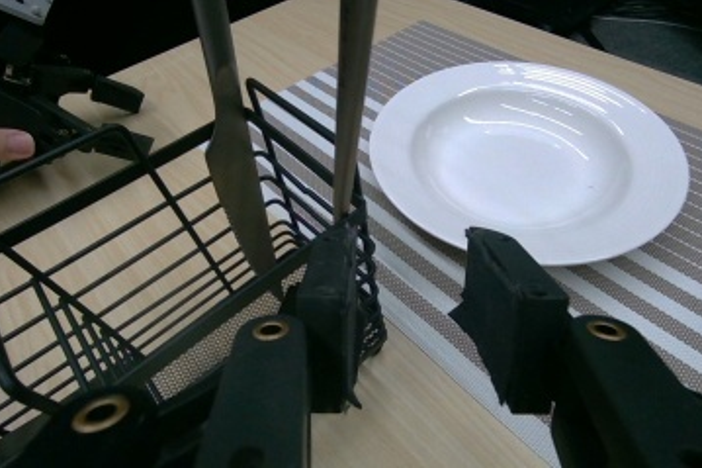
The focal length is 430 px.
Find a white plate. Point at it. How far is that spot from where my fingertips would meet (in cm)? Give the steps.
Where the fingertips would meet: pixel (408, 257), depth ≈ 11.2 cm
White plate: pixel (517, 149), depth ≈ 33.2 cm
Ahead = object depth - fingertip depth = 33.2 - 11.2 = 22.0 cm
Right of the fingertips ≈ 10.2 cm
Down from the fingertips ≈ -7.1 cm
Distance = √(ahead² + right² + down²) = √(22.0² + 10.2² + (-7.1)²) = 25.3 cm
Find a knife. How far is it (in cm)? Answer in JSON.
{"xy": [229, 153], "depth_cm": 17.7}
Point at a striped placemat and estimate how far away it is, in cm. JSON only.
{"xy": [697, 286], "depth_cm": 25.5}
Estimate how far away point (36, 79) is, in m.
0.324
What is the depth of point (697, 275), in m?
0.261
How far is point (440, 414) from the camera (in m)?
0.219
